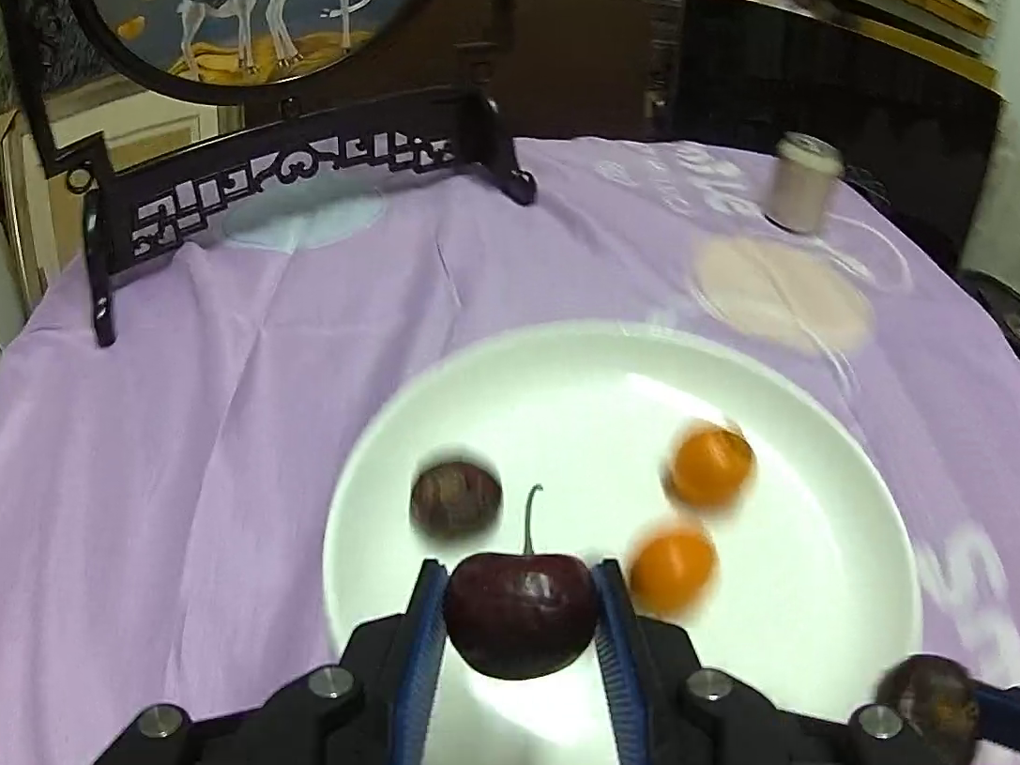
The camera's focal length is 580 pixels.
With the white plate at [811, 609] as the reference, the dark purple fruit at [457, 498] lies to the left in the picture.
The horizontal direction the white plate at [811, 609] must move in the image to reach the dark cherry at [519, 618] is left.
Distance to the camera of the dark cherry at [519, 618], compared with the white plate at [811, 609]: closer.
Pushing the dark cherry at [519, 618] to the dark purple fruit at [457, 498] moves it, in depth from the camera, farther
